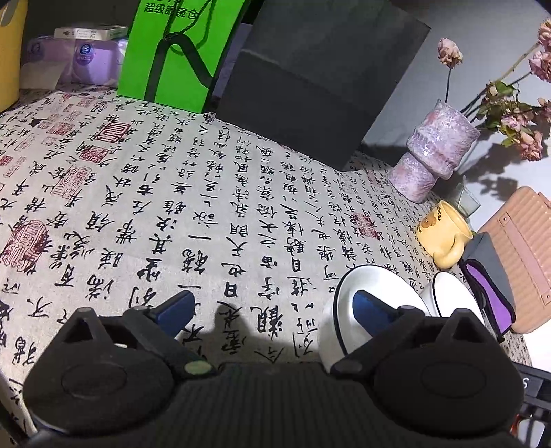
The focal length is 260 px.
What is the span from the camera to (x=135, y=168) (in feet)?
0.872

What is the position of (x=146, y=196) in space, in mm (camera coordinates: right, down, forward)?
(-134, -34, 245)

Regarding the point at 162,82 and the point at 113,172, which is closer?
the point at 113,172

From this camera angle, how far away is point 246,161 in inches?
14.60

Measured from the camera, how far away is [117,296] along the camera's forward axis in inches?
6.55

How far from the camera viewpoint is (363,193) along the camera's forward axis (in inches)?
18.43

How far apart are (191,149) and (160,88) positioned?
17.3 centimetres

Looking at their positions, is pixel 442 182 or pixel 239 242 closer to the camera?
pixel 239 242

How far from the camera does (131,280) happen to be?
181 millimetres

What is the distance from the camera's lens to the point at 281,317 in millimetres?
217

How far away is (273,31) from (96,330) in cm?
44.9

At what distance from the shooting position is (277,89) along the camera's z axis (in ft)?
1.296

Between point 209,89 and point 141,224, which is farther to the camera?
point 209,89

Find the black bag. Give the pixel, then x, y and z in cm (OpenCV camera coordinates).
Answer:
(320,79), at (7.9, -25.3, 37.8)

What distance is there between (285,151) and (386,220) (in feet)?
0.715

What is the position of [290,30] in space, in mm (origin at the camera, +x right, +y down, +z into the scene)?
(26, -325, 328)

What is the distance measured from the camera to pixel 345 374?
6.0 cm

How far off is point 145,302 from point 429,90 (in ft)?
4.615

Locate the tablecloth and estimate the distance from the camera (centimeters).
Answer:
(241, 193), 31.3 centimeters
